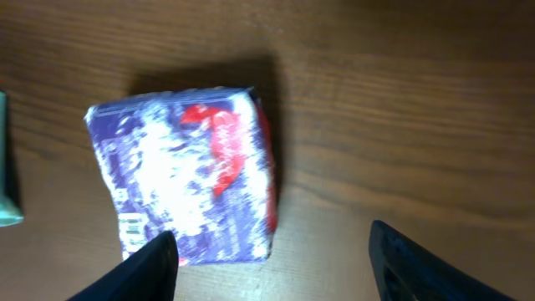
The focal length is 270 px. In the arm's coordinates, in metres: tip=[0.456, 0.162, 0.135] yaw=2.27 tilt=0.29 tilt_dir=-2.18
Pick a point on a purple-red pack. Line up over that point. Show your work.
Purple-red pack: pixel (182, 146)
Where the gripper would land: (276, 179)
Error right in the picture: about -0.062 m
Error up in the picture: about 0.023 m
Picture right, in the arm's axes = (cos(yaw), sin(yaw)) = (cos(2.27), sin(2.27)) = (-0.644, 0.765)
Picture up, in the arm's axes = (-sin(yaw), cos(yaw)) = (-0.765, -0.644)
Move = error right * picture right + error up * picture up = -0.062 * (-0.644, 0.765) + 0.023 * (-0.765, -0.644) = (0.022, -0.062) m
Target = tip + move = (0.456, 0.162) + (0.022, -0.062) = (0.478, 0.100) m
Length of the move = sqrt(0.022^2 + (-0.062)^2) = 0.066 m
Lined up to begin with (within 0.02 m)? 0.066 >= 0.02, so no
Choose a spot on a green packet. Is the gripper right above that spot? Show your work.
Green packet: pixel (12, 217)
Where the gripper would land: (276, 179)
Error right in the picture: about -0.251 m
Error up in the picture: about -0.055 m
Picture right, in the arm's axes = (cos(yaw), sin(yaw)) = (cos(2.27), sin(2.27)) = (-0.644, 0.765)
Picture up, in the arm's axes = (-sin(yaw), cos(yaw)) = (-0.765, -0.644)
Move = error right * picture right + error up * picture up = -0.251 * (-0.644, 0.765) + (-0.055) * (-0.765, -0.644) = (0.204, -0.157) m
Target = tip + move = (0.456, 0.162) + (0.204, -0.157) = (0.660, 0.005) m
Length of the move = sqrt(0.204^2 + (-0.157)^2) = 0.257 m
Lined up (within 0.02 m)? 0.257 >= 0.02, so no
